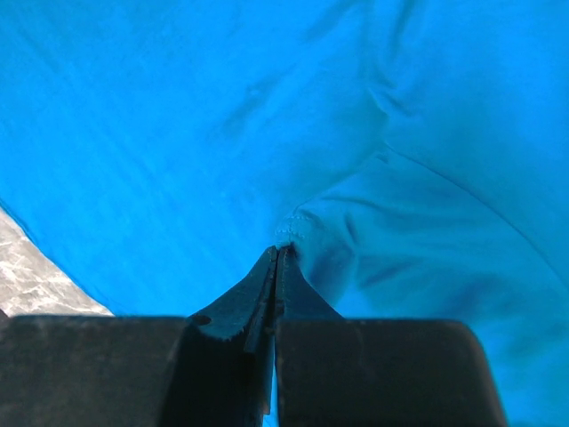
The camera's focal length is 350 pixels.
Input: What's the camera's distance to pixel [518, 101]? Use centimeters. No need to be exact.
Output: I'd say 13 centimeters.
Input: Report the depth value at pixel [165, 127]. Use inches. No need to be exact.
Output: 7 inches, roughly.
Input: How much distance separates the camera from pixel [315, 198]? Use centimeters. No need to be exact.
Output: I'd say 17 centimeters.
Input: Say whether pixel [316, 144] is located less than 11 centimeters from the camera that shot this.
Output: no
